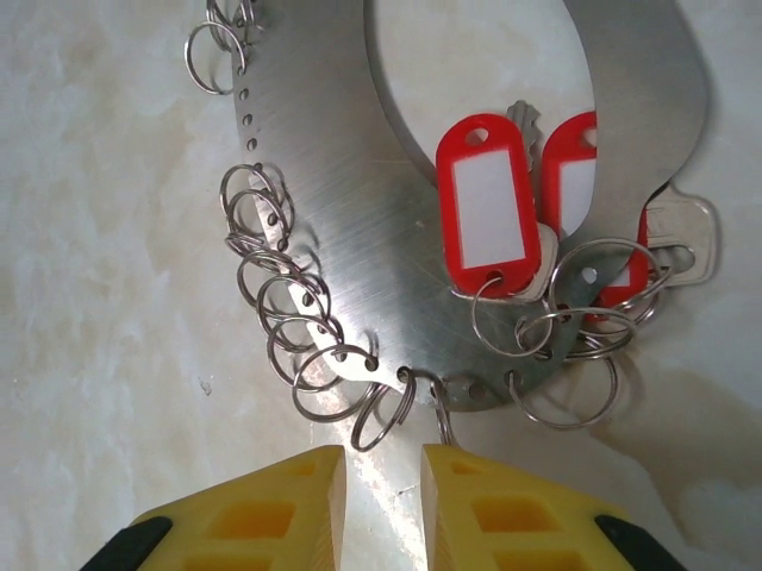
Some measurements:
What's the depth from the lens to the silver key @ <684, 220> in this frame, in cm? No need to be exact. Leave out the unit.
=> 10
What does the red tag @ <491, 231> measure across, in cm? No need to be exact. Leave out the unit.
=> 2
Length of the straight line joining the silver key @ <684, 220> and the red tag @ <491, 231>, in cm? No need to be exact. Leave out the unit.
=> 4
